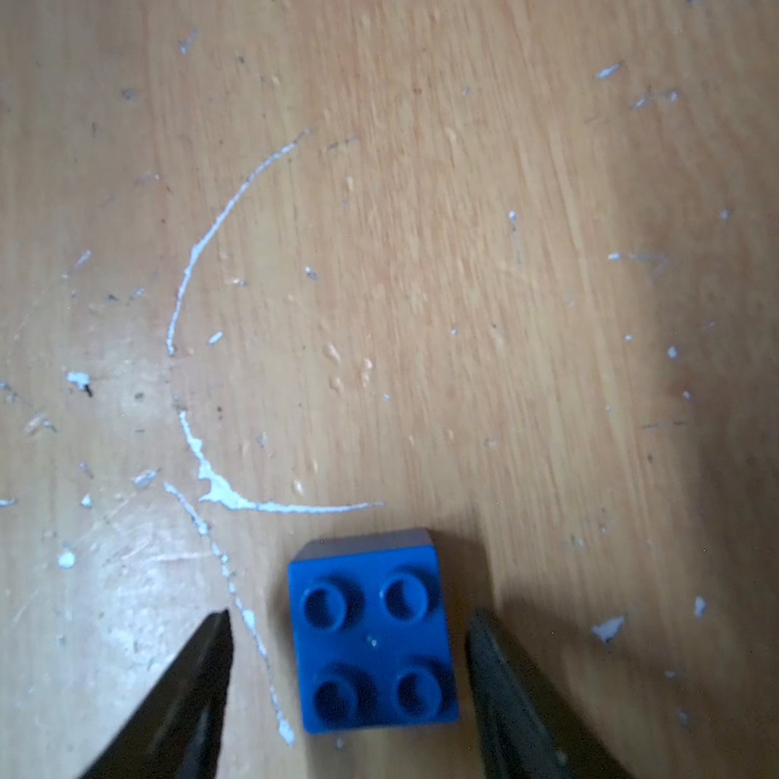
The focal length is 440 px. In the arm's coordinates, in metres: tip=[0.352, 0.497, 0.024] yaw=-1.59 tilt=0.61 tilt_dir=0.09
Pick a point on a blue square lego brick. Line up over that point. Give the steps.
Blue square lego brick: at (370, 648)
Spot straight below the gripper: (340, 635)
Offset right in the picture: about 0.007 m
Offset up in the picture: about 0.000 m
Picture right, in the arm's axes = (cos(yaw), sin(yaw)) = (cos(-1.59), sin(-1.59)) = (-0.019, -1.000)
Picture up, in the arm's axes = (-sin(yaw), cos(yaw)) = (1.000, -0.019)
Move = offset right * picture right + offset up * picture up = 0.007 * (-0.019, -1.000) + 0.000 * (1.000, -0.019) = (0.000, -0.007) m
Target = tip + move = (0.352, 0.497) + (0.000, -0.007) = (0.352, 0.490) m
Length of the move = sqrt(0.000^2 + (-0.007)^2) = 0.007 m
Already lined up (within 0.02 m)? 0.007 < 0.02, so yes
